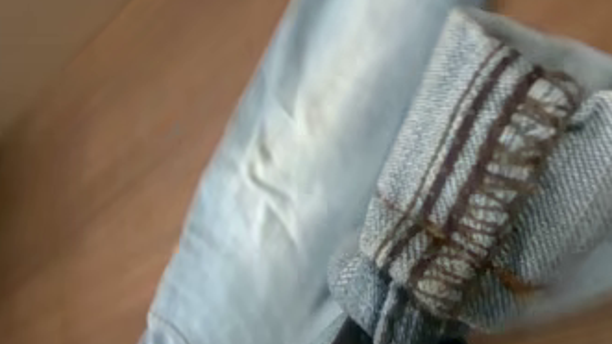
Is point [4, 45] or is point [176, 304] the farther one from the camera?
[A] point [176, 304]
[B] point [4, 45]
B
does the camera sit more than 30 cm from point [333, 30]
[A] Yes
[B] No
A
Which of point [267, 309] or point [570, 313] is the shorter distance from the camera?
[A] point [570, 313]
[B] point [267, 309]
A
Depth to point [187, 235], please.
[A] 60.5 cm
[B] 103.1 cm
A
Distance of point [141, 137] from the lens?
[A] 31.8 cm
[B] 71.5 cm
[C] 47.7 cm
B
